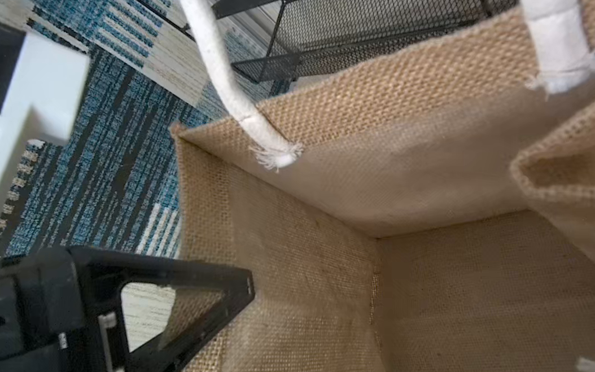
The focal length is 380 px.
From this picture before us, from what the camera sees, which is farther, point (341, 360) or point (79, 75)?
point (341, 360)

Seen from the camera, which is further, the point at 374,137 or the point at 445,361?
the point at 445,361

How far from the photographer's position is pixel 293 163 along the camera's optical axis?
22.4 cm

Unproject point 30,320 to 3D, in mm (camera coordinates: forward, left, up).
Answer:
(135, 89, -43)

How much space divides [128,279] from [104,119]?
405mm

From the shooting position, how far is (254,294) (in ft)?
0.673

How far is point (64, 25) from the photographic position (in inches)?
18.55

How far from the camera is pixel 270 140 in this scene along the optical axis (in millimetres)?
198

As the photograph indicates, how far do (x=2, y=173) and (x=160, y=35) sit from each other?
444mm

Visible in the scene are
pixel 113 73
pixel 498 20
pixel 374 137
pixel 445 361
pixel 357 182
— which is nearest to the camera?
pixel 498 20

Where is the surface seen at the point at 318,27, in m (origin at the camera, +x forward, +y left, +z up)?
(0.529, -0.032, 0.201)

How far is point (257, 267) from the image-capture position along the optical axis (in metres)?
0.227

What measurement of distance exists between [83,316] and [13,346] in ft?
0.065

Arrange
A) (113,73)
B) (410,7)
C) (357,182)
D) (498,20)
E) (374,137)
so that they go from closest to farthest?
(498,20)
(374,137)
(357,182)
(410,7)
(113,73)

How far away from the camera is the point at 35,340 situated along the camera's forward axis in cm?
13.5

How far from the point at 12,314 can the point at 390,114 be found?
15.7 centimetres

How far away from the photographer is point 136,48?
523mm

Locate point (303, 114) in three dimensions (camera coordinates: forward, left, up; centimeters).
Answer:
(18.5, -0.4, 3.2)

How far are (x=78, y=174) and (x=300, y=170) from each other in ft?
1.220

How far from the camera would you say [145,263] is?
164mm

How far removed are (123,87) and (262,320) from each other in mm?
406

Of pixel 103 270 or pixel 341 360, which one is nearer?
pixel 103 270

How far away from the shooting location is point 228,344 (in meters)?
0.198
